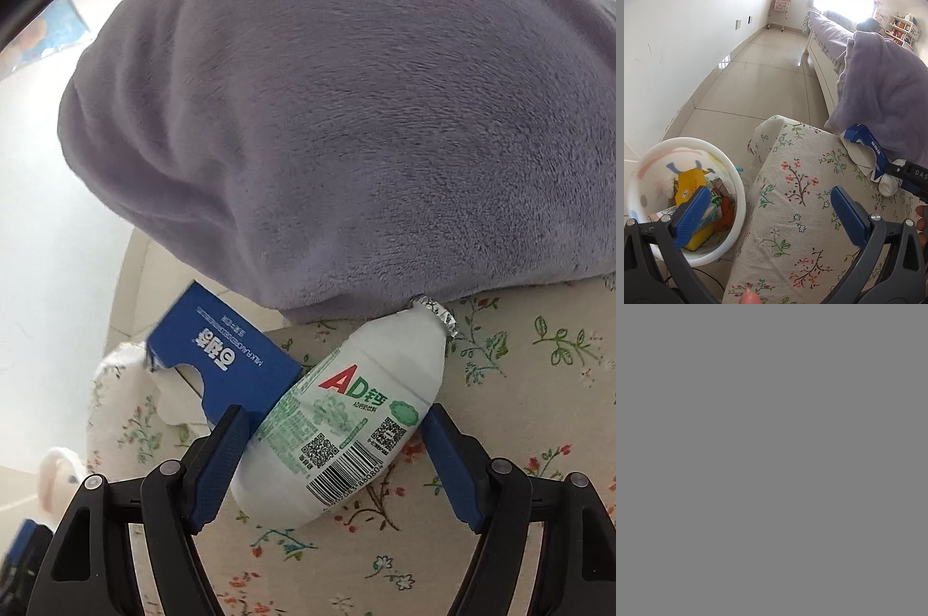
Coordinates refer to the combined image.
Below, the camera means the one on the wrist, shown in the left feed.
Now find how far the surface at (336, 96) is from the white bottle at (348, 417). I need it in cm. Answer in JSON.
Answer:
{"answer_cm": 11.1}
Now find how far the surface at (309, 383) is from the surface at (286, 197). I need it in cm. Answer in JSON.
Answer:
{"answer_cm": 7.3}
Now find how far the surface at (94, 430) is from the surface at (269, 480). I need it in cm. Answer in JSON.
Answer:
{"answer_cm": 18.1}
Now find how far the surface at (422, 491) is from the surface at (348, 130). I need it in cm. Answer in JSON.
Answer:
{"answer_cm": 14.0}
